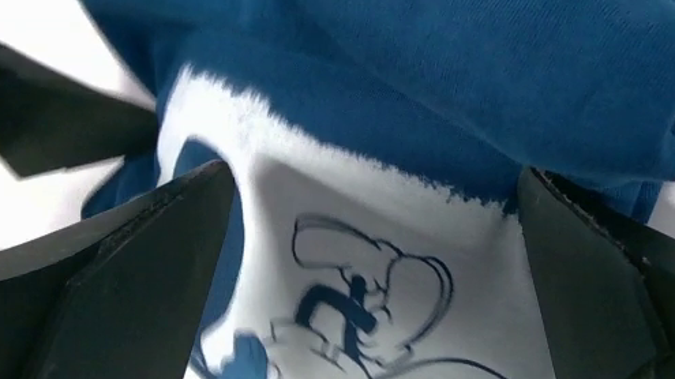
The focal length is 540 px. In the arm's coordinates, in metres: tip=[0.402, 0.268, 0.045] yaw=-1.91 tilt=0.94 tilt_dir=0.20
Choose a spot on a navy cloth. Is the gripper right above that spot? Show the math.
Navy cloth: pixel (465, 51)
Where the gripper would land: (374, 176)
Offset right in the picture ≈ 0.032 m
Offset up in the picture ≈ 0.035 m
Picture right, in the arm's axes = (cos(yaw), sin(yaw)) = (cos(-1.91), sin(-1.91)) = (-0.333, -0.943)
Picture up, in the arm's axes = (-sin(yaw), cos(yaw)) = (0.943, -0.333)
Move = offset right · picture right + offset up · picture up = 0.032 · (-0.333, -0.943) + 0.035 · (0.943, -0.333) = (0.022, -0.042) m
Target = tip + move = (0.402, 0.268) + (0.022, -0.042) = (0.424, 0.226) m
Distance to move = √(0.022² + (-0.042)²) = 0.047 m
Lined up (within 0.02 m)? 0.047 ≥ 0.02, so no
